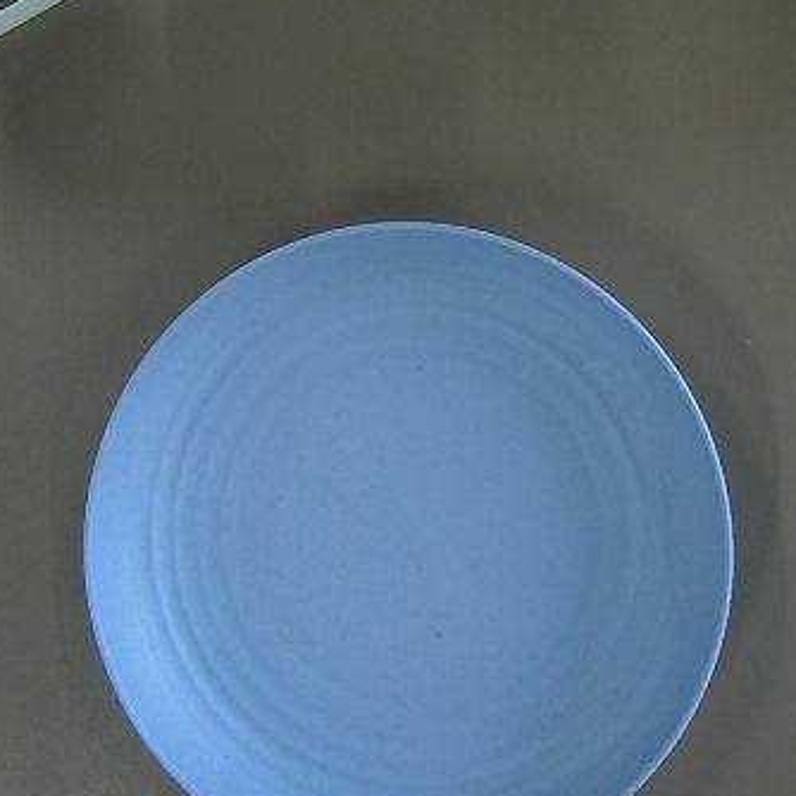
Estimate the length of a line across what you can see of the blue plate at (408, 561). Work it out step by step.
Actual size ~ 22.3 cm
Edges: (86, 518), (728, 518)
Size in the image = 728 - 86 = 642 px
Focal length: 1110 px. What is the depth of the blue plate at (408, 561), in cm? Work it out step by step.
Depth = focal length * actual size / size in the image = 1110 * 22.3 / 642 = 38.6 cm
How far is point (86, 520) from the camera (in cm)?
38.2
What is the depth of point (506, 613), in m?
0.40
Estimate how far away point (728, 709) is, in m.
0.40
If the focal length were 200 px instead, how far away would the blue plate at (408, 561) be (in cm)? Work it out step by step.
Depth = focal length * actual size / size in the image = 200 * 22.3 / 642 = 6.9 cm
